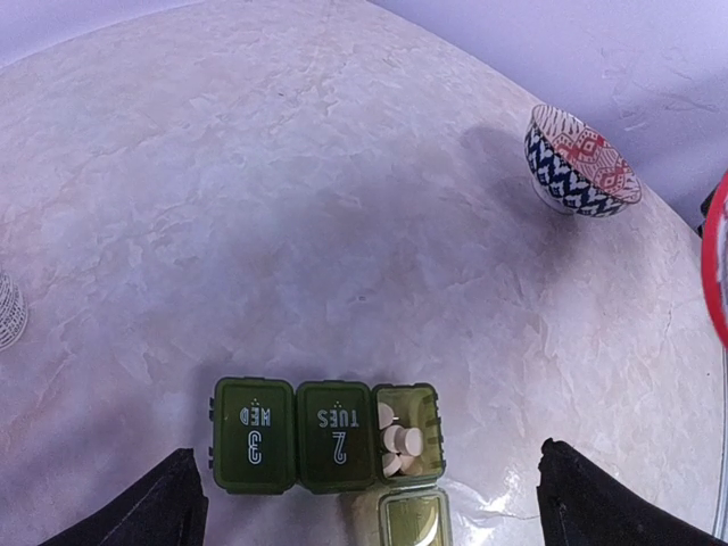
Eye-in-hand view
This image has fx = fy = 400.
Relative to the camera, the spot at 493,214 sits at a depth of 280mm.
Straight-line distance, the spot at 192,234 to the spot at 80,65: 233mm.
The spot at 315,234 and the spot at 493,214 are 136mm apart.
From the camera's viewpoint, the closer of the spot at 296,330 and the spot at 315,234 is the spot at 296,330.
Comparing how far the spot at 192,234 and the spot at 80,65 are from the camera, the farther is the spot at 80,65.
